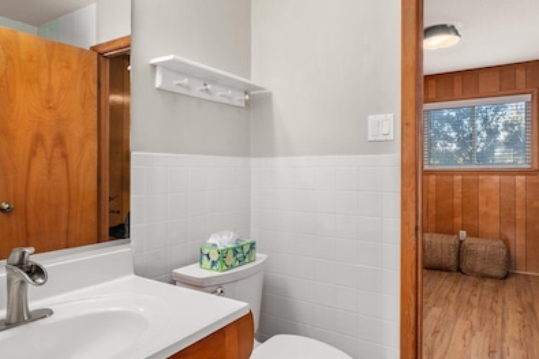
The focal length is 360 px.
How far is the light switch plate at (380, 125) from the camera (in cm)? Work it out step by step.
Opposite edges: (380, 114), (380, 141)
Physical size ≈ 11.5 cm
Apparent size = 141 − 114 = 27 px
Distance = focal length × physical size / apparent size = 360 × 11.5 / 27 = 153.3 cm
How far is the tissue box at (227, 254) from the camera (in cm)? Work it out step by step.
Opposite edges: (198, 259), (256, 253)
Physical size ≈ 22.5 cm
Apparent size = √((256 − 198)² + (259 − 253)²) = 58 px
Distance = focal length × physical size / apparent size = 360 × 22.5 / 58 = 139.7 cm
